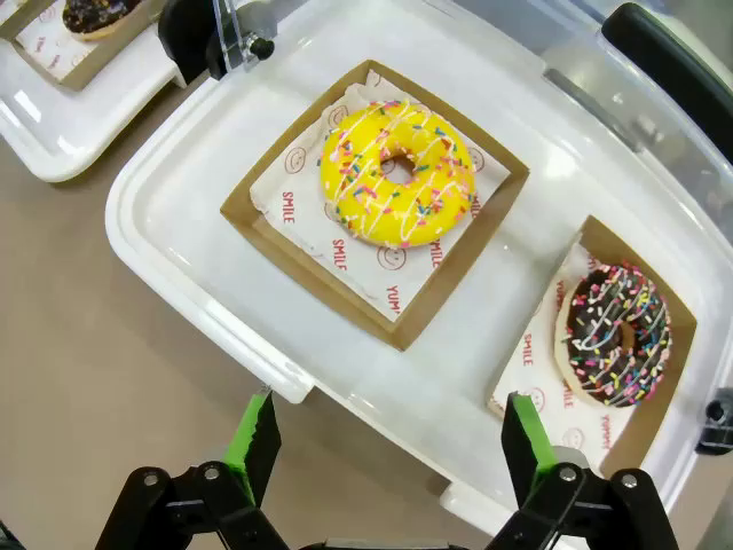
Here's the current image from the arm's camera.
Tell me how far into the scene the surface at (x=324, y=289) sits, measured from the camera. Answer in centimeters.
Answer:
Looks like 23.8 centimeters.
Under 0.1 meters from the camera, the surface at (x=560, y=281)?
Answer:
no
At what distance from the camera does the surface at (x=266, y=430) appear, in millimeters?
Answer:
Depth: 129 millimeters.
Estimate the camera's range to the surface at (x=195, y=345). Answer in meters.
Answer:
Maybe 0.237 meters.
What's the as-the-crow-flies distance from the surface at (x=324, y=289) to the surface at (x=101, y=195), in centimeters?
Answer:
About 17.5 centimeters.
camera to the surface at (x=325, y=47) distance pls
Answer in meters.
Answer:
I'd estimate 0.271 meters.
